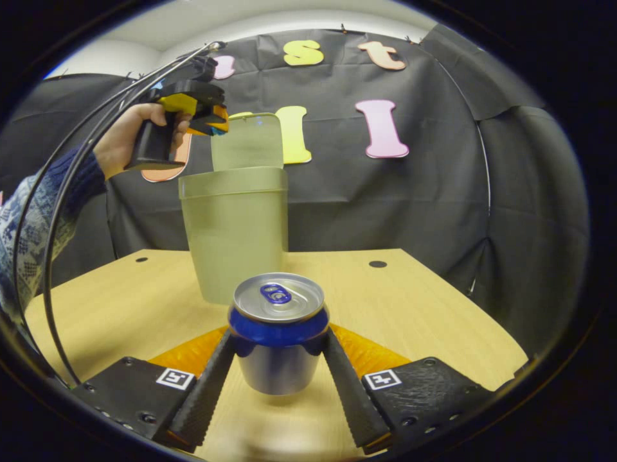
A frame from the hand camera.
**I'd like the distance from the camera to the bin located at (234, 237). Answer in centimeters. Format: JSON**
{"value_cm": 34.5}

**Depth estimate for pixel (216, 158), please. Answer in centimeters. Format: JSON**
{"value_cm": 47.7}

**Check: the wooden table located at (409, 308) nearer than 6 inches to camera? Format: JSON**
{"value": false}

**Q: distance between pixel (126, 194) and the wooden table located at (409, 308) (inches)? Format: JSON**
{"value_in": 47.8}

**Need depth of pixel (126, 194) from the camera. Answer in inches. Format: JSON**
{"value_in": 27.4}

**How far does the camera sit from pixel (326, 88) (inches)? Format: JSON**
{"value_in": 26.6}

